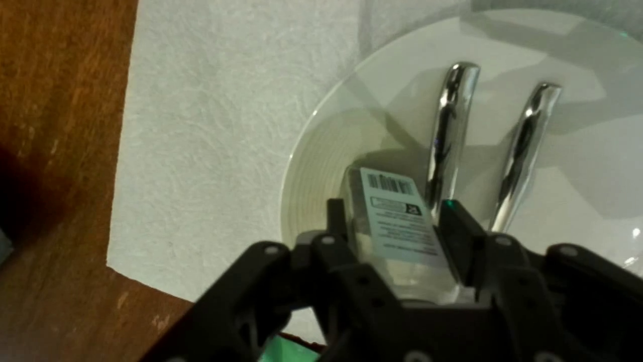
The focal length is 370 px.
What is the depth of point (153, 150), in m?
0.230
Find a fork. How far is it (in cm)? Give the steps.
Pixel: (527, 148)
Endpoints: (509, 152), (535, 161)
Size in pixels = sqrt((535 - 509)^2 + (161 - 152)^2) = 28 px
Physical size: about 1.5 cm
Depth = focal length * physical size / size in pixels = 370 * 1.5 / 28 = 19.8 cm
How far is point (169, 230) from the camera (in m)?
0.251
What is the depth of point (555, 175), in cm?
20.2
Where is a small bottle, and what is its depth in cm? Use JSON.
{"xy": [402, 216], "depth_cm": 16.3}
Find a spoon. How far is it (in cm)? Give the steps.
Pixel: (452, 131)
Endpoints: (433, 135), (464, 142)
Size in pixels = sqrt((464 - 433)^2 + (142 - 135)^2) = 32 px
Physical size: about 1.7 cm
Depth = focal length * physical size / size in pixels = 370 * 1.7 / 32 = 19.7 cm
